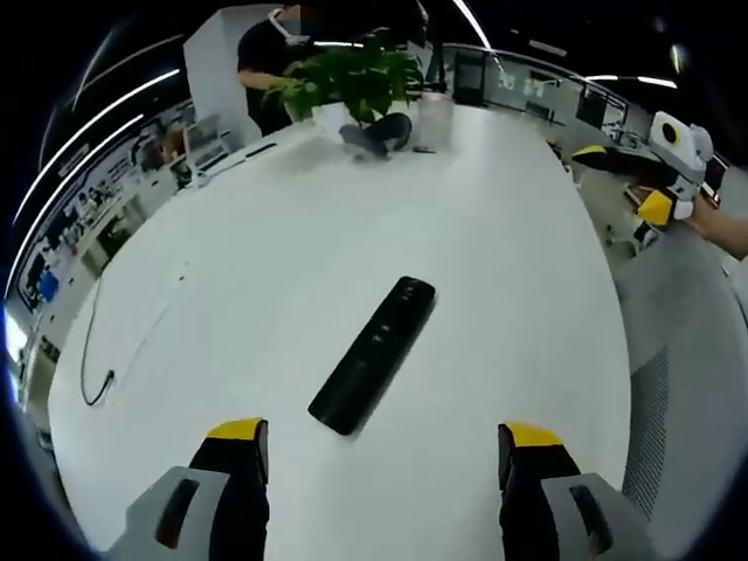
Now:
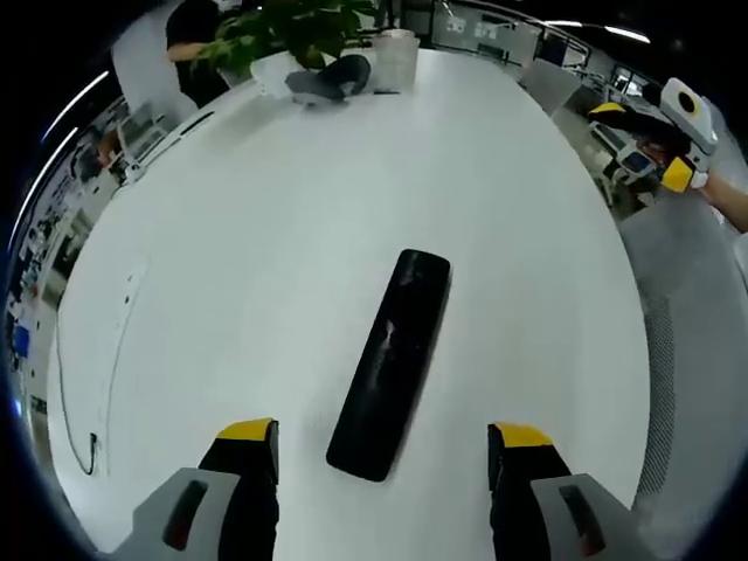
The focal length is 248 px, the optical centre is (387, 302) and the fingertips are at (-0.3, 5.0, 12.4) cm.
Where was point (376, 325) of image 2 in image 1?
[369, 326]
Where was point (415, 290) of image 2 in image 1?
[405, 305]
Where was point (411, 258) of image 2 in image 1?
[408, 283]
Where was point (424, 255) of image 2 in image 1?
[417, 281]
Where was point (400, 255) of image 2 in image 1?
[399, 280]
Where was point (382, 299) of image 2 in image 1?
[382, 309]
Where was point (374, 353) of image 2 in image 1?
[365, 344]
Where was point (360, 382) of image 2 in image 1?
[347, 362]
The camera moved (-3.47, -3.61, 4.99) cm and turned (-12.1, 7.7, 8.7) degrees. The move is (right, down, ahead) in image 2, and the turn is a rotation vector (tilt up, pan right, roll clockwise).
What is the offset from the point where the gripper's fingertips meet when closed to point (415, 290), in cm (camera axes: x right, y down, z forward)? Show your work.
In image 1: (405, 305)
Lens distortion: small
Without the rotation = (405, 305) rotated by (12.1, -7.7, -8.7) degrees = (368, 252)
Parallax in x = 368 - 415 = -47 px
Pixels from centre = 368 - 387 = -19 px
Depth = (focal length * move right - pixels from centre * move ahead) / parallax = (248 * (-3.47) - (-19) * 4.99) / (-47) = (-860.56 - (-94.81)) / (-47) = -765.75 / (-47) = 16.3 cm
Right of the camera = (x - centre x) * depth / focal length = (415 - 387) * 16.3 / 248 = 1.8 cm
Down from the camera = (y - centre y) * depth / focal length = (290 - 302) * 16.3 / 248 = -0.8 cm
From the fingertips = (right, down, depth) - fingertips = (1.8, -0.8, 16.3) - (-0.3, 5.0, 12.4) = (2.1, -5.8, 3.9) cm
Between the fingers? no
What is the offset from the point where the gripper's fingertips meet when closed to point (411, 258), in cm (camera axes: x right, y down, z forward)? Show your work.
In image 1: (408, 283)
Lens distortion: small
Without the rotation = (408, 283) rotated by (12.1, -7.7, -8.7) degrees = (367, 228)
Parallax in x = 367 - 411 = -44 px
Pixels from centre = 367 - 387 = -20 px
Depth = (focal length * move right - pixels from centre * move ahead) / parallax = (248 * (-3.47) - (-20) * 4.99) / (-44) = (-860.56 - (-99.8)) / (-44) = -760.76 / (-44) = 17.3 cm
Right of the camera = (x - centre x) * depth / focal length = (411 - 387) * 17.3 / 248 = 1.7 cm
Down from the camera = (y - centre y) * depth / focal length = (258 - 302) * 17.3 / 248 = -3.1 cm
From the fingertips = (right, down, depth) - fingertips = (1.7, -3.1, 17.3) - (-0.3, 5.0, 12.4) = (2.0, -8.1, 4.9) cm
Between the fingers? no
